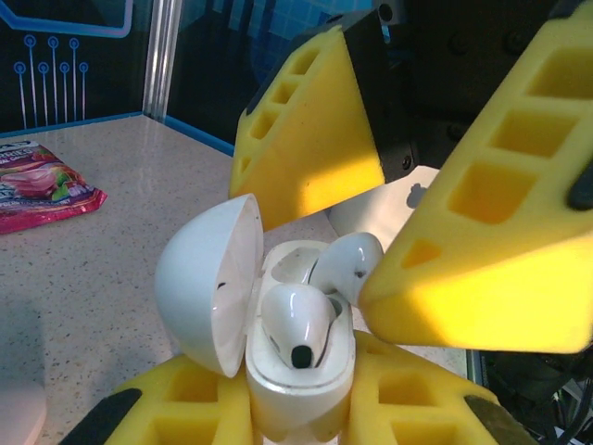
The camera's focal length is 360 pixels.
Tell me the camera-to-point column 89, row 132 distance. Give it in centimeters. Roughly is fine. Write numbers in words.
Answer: sixty-two centimetres
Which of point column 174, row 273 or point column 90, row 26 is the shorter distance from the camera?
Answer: point column 174, row 273
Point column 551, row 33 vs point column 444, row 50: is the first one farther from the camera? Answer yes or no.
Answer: no
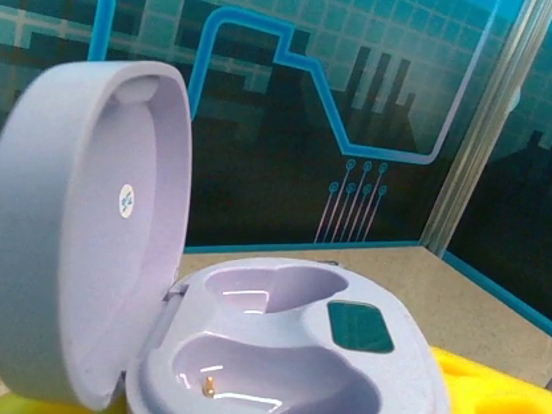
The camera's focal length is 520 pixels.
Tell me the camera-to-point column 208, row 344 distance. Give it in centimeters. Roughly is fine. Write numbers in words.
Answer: seven centimetres
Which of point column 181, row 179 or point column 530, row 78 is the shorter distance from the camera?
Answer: point column 181, row 179
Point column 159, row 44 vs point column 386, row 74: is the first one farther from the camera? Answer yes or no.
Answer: no
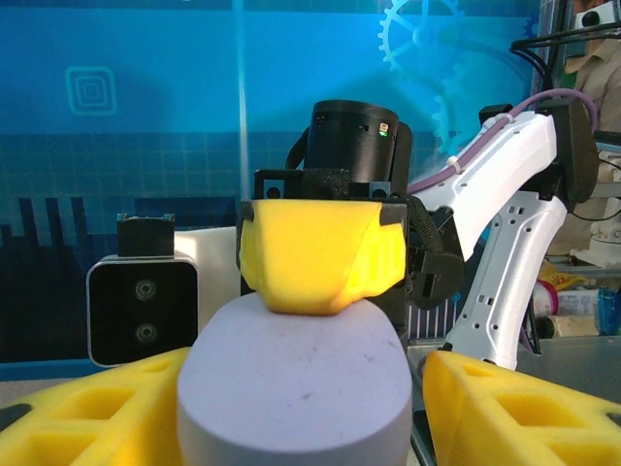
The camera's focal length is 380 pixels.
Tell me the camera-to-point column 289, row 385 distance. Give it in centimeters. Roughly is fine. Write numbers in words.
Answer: six centimetres
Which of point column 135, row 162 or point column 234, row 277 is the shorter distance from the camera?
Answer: point column 234, row 277
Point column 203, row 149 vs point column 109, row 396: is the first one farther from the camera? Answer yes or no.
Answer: yes
